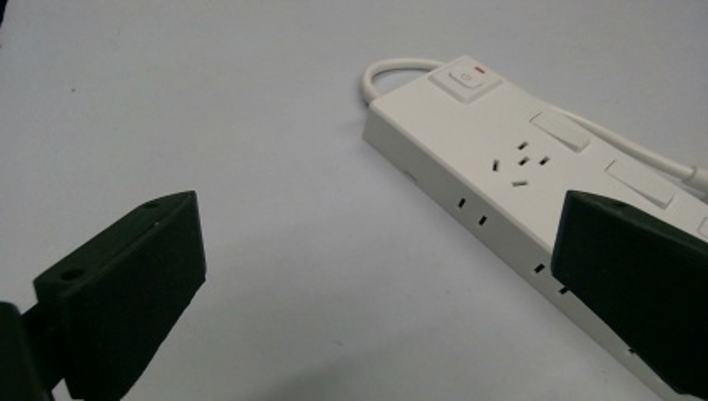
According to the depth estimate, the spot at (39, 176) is 18 centimetres from the camera.
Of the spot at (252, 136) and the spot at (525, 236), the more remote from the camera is the spot at (252, 136).
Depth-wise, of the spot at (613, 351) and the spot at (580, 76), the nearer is the spot at (613, 351).
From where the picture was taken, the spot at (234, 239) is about 17 centimetres away.
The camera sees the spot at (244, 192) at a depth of 18 centimetres.
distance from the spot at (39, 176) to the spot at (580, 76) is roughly 35 centimetres
